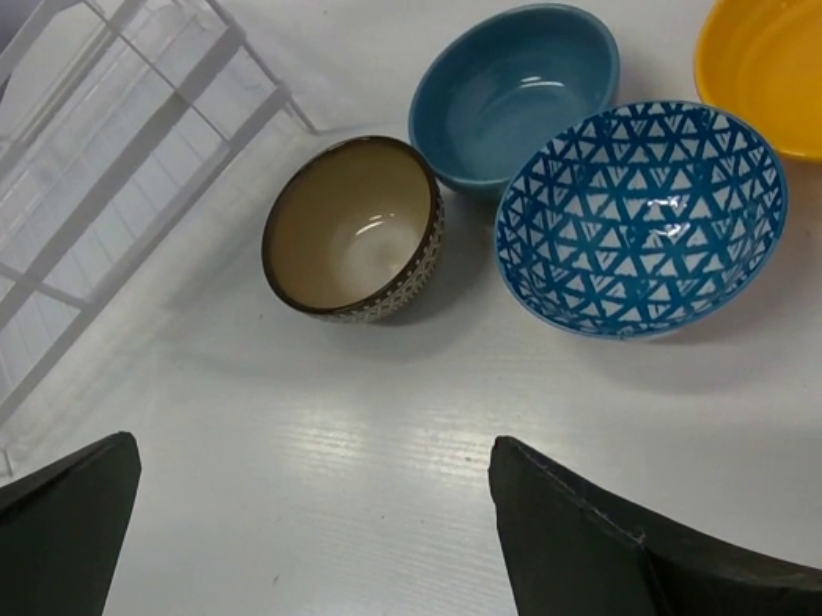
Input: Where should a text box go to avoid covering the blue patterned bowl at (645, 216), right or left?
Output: Left.
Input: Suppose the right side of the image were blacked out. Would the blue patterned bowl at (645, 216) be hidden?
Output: Yes.
